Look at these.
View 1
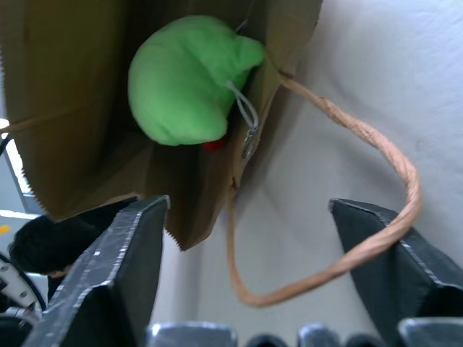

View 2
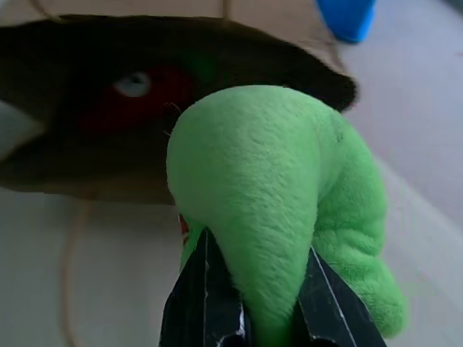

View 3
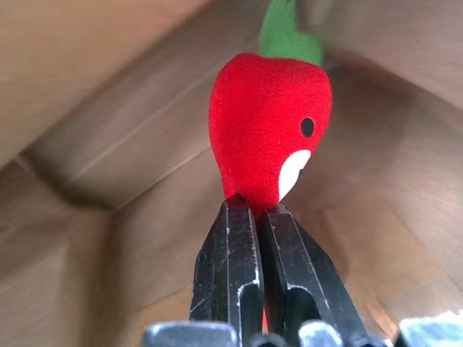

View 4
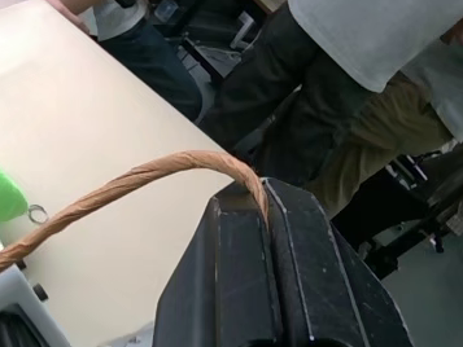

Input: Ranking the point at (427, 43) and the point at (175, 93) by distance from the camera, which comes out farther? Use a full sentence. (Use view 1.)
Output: In terms of distance to the camera, between the point at (427, 43) and the point at (175, 93) the larger belongs to the point at (175, 93).
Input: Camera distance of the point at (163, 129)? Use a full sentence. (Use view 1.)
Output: The point at (163, 129) sits 16.9 centimetres from the camera.
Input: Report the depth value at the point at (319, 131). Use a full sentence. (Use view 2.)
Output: The estimated depth of the point at (319, 131) from the camera is 8.8 centimetres.
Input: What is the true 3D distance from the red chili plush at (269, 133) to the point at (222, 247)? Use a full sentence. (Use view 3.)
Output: In the real scene, the red chili plush at (269, 133) and the point at (222, 247) are separated by 3.9 centimetres, point to point.
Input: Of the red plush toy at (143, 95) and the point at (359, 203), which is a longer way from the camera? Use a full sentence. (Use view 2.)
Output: As for the red plush toy at (143, 95) and the point at (359, 203), the farther away is the red plush toy at (143, 95).
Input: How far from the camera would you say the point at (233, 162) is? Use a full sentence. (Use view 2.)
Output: The point at (233, 162) is at a depth of 7.1 centimetres.
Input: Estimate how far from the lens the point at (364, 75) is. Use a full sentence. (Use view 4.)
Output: The point at (364, 75) sits 111.5 centimetres from the camera.
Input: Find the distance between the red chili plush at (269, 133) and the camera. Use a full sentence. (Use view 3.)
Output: The depth of the red chili plush at (269, 133) is 8.9 centimetres.
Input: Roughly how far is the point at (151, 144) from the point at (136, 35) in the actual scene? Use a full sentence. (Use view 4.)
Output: The 3D distance between the point at (151, 144) and the point at (136, 35) comes to 75.5 centimetres.
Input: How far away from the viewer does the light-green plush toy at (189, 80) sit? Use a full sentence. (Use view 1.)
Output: Measured from the camera, the light-green plush toy at (189, 80) is 16.2 centimetres away.
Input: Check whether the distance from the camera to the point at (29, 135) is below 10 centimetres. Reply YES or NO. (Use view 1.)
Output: NO
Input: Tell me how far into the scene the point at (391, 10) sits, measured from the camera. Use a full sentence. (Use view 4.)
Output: The estimated depth of the point at (391, 10) from the camera is 104.0 centimetres.
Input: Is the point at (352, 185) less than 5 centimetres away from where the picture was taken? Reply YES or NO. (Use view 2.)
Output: NO
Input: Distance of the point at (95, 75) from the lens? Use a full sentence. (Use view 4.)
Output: Measured from the camera, the point at (95, 75) is 55.4 centimetres away.
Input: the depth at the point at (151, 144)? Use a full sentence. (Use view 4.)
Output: The camera is separated from the point at (151, 144) by 53.7 centimetres.
